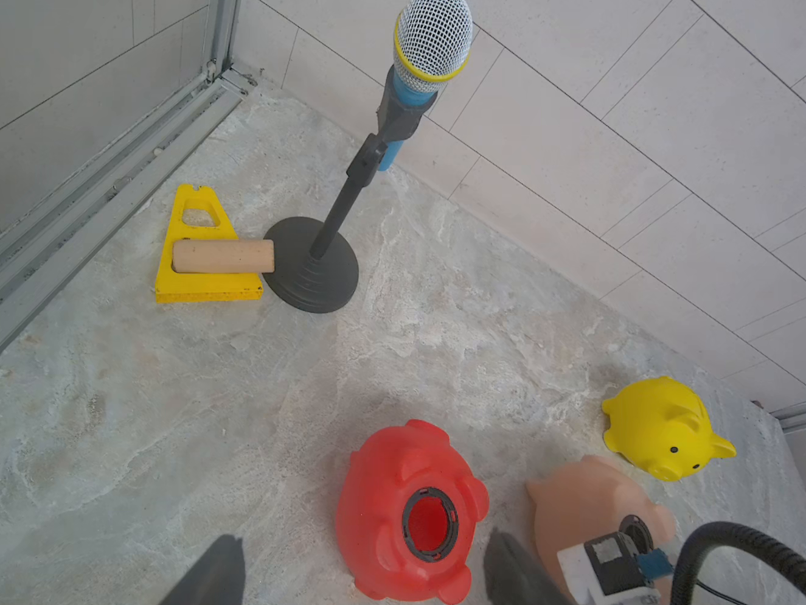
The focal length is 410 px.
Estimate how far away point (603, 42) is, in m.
0.476
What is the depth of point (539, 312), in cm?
59.4
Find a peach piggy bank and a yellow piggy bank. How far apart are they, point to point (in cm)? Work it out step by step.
Peach piggy bank: pixel (586, 498), depth ≈ 37.3 cm
Yellow piggy bank: pixel (662, 434), depth ≈ 47.3 cm
Gap across the image ≈ 14.5 cm
Depth gap = 47.3 - 37.3 = 10.0 cm
Distance = √(gap across the image² + depth gap²) = √(14.5² + 10.0²) = 17.6 cm
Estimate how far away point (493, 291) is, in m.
0.567
